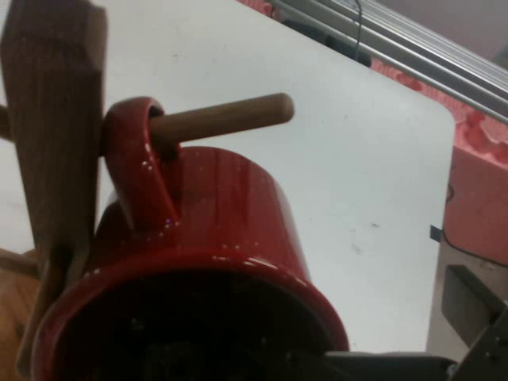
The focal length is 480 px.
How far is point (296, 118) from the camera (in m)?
0.56
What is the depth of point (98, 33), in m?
0.11
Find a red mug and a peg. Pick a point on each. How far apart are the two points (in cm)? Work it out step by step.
Red mug: at (213, 237), depth ~ 14.1 cm
Peg: at (226, 117), depth ~ 13.7 cm
Offset in the image plane ~ 3.5 cm
Depth offset = 14.1 - 13.7 = 0.4 cm
Straight-line distance = sqrt(offset in the image plane**2 + depth offset**2) = sqrt(3.5**2 + 0.4**2) = 3.5 cm
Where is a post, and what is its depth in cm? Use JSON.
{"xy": [51, 119], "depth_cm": 12.6}
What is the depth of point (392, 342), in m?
0.45
